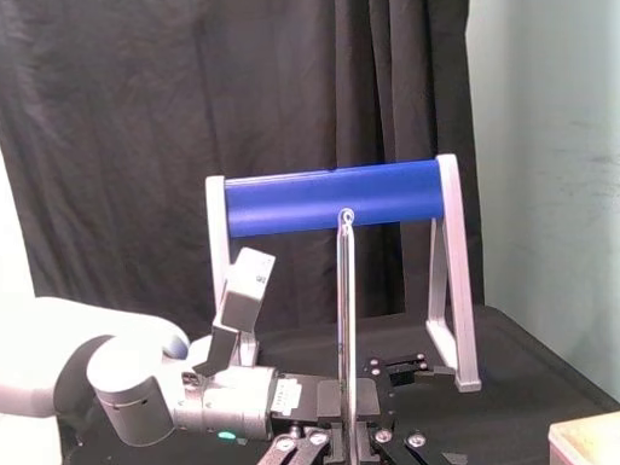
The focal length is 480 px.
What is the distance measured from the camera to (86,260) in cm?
141.9

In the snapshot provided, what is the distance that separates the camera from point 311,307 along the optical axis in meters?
1.232

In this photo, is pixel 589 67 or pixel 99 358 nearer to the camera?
pixel 99 358

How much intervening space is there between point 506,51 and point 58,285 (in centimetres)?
141.0

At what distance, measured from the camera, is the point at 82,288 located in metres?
1.441

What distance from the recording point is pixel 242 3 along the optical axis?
3.794 feet

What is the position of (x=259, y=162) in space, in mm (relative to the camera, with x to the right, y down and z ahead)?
(-133, -184, 1249)

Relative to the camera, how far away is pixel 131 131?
4.246ft

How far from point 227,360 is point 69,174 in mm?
1219

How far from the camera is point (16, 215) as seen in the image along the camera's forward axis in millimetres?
1466

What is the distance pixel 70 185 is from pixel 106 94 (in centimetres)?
28.7

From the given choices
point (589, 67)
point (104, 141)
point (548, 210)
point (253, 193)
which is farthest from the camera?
point (104, 141)

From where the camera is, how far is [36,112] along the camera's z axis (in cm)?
133.1

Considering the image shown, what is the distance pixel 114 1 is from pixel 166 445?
1.134 meters

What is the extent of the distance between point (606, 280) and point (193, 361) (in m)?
0.846

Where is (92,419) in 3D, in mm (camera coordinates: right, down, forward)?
(-267, 230, 589)

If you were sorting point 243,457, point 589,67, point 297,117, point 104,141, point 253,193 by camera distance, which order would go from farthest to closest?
1. point 104,141
2. point 297,117
3. point 589,67
4. point 253,193
5. point 243,457

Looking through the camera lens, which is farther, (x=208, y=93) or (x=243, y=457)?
(x=208, y=93)

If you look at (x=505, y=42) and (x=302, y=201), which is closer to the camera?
(x=302, y=201)

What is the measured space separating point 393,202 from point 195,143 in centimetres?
83.8

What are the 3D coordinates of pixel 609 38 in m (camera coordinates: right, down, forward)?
(0.518, -0.336, 0.799)

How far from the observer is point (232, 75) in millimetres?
1205

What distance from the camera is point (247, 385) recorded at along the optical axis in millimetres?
379
